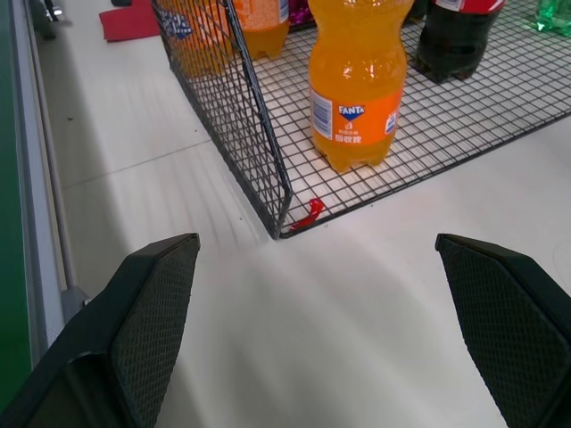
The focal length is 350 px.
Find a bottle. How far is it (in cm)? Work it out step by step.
Position in the image: (357, 85)
Endpoints: (310, 86), (403, 86)
Apparent size = 403 - 310 = 93 px
Actual size ≈ 5.9 cm
Distance from the camera = focal length * actual size / apparent size = 350 * 5.9 / 93 = 22.2 cm
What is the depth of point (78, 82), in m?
0.357
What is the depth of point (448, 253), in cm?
9.7
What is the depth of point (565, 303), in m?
0.063
